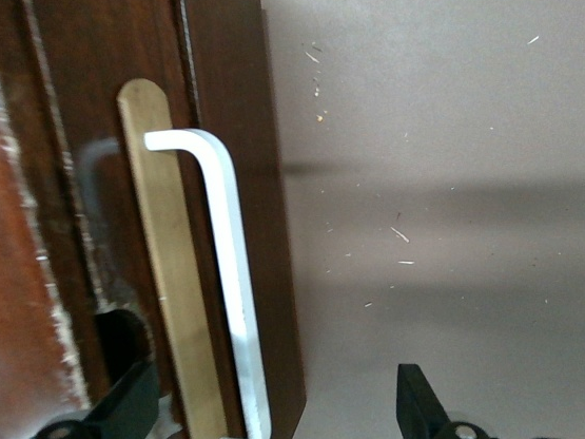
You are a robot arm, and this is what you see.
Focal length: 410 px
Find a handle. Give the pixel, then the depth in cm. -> (x=232, y=284), 17.4cm
